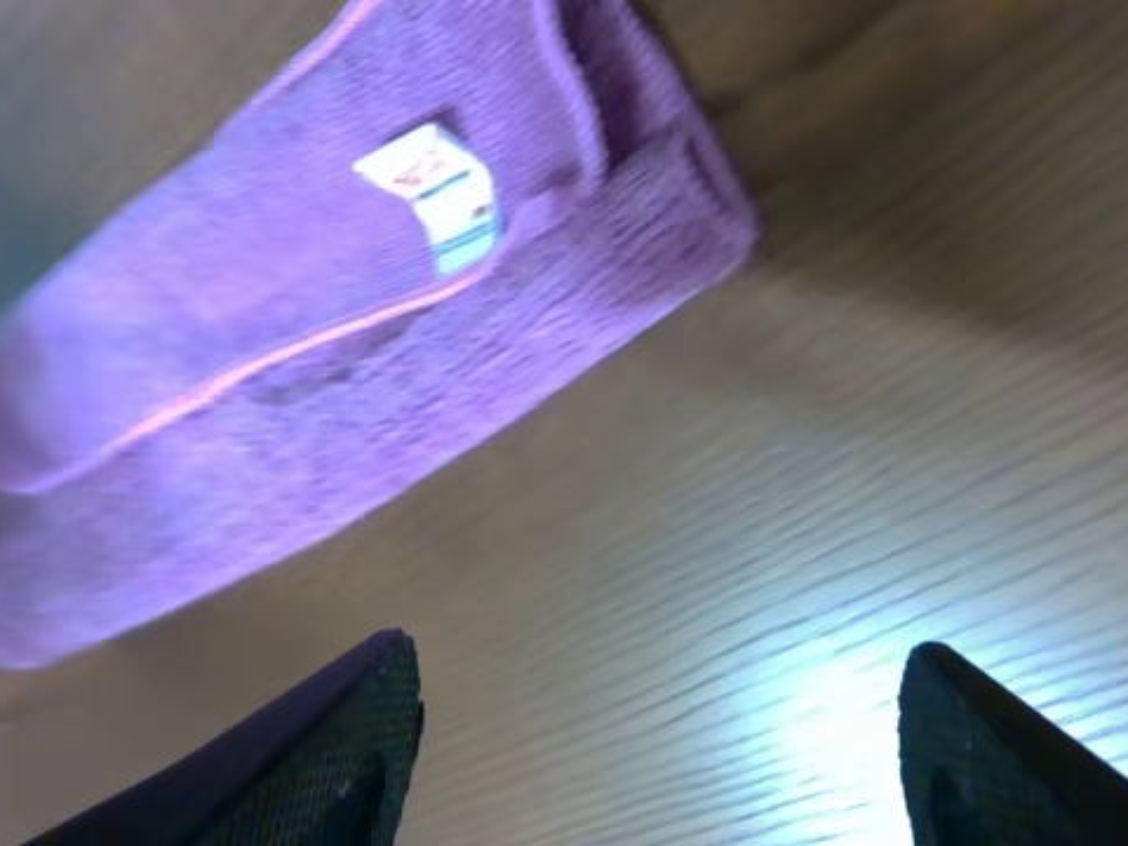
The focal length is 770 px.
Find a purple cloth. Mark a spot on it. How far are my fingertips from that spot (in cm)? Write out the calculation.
Where the fingertips would meet: at (656, 699), depth ≈ 9.5 cm
Purple cloth: at (259, 250), depth ≈ 20.5 cm
Ahead = object depth - fingertip depth = 20.5 - 9.5 = 11.0 cm
Right of the fingertips ≈ -10.7 cm
Down from the fingertips ≈ -8.1 cm
Distance = √(ahead² + right² + down²) = √(11.0² + (-10.7)² + (-8.1)²) = 17.4 cm
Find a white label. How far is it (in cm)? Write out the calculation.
Location: (421, 165)
Edges: (397, 139), (487, 250)
Size in pixels = √((487 - 397)² + (250 - 139)²) = 143 px
True size ≈ 3.3 cm
Depth = focal length × true size / size in pixels = 770 × 3.3 / 143 = 17.8 cm
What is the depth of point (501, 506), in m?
0.209
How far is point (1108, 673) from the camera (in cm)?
16.0
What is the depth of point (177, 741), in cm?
27.2
